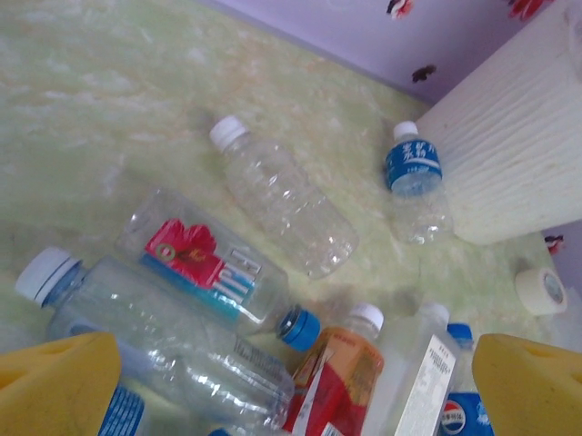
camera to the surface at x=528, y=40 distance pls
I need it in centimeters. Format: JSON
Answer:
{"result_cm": 37.7}
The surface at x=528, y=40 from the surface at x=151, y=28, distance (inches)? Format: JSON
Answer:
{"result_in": 15.6}
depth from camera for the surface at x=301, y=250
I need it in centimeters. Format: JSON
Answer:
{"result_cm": 30.2}
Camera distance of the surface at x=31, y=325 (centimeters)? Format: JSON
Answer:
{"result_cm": 22.1}
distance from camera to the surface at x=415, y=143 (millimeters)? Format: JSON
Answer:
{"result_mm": 430}
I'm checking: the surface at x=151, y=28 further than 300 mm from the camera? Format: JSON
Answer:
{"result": true}
